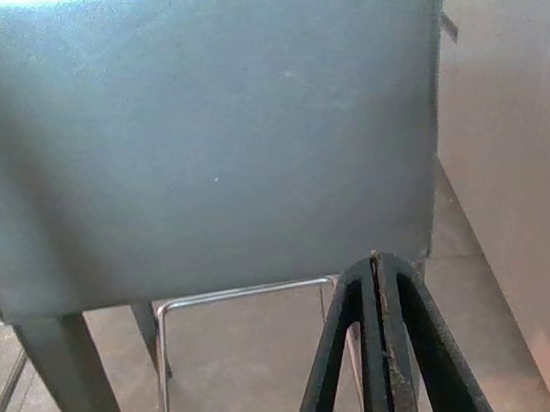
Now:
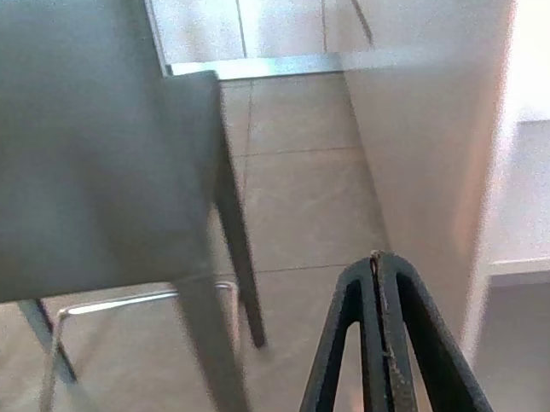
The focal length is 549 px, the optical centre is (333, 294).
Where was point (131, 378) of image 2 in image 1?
[228, 373]
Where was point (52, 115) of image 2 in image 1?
[324, 100]
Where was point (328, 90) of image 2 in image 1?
hidden
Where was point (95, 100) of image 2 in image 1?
[369, 85]
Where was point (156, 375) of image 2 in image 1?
[253, 370]
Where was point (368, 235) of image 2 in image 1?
[444, 230]
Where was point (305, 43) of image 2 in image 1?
hidden
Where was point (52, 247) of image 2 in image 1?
[284, 234]
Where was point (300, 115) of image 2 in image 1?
hidden
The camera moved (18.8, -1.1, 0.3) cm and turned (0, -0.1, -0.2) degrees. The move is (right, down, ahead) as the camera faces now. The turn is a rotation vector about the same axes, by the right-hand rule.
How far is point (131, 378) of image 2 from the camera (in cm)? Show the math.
Match in image 1: (228, 373)
Lens distortion: small
Without the rotation = (228, 373) rotated by (0, 0.1, 0.2) degrees = (229, 373)
Parallax in x = 229 - 131 = 98 px
Pixels from centre = 229 - 333 = -104 px
Depth = (focal length * move right - pixels from centre * move ahead) / parallax = (549 * 18.8 - (-104) * 0.3) / 98 = (10321.2 - (-31.2)) / 98 = 10352.4 / 98 = 105.6 cm
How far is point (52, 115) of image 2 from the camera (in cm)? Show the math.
Match in image 1: (324, 100)
Lens distortion: small
Without the rotation = (324, 100) rotated by (0, 0.1, 0.2) degrees = (326, 100)
Parallax in x = 326 - 52 = 274 px
Pixels from centre = 326 - 333 = -7 px
Depth = (focal length * move right - pixels from centre * move ahead) / parallax = (549 * 18.8 - (-7) * 0.3) / 274 = (10321.2 - (-2.1)) / 274 = 10323.3 / 274 = 37.7 cm
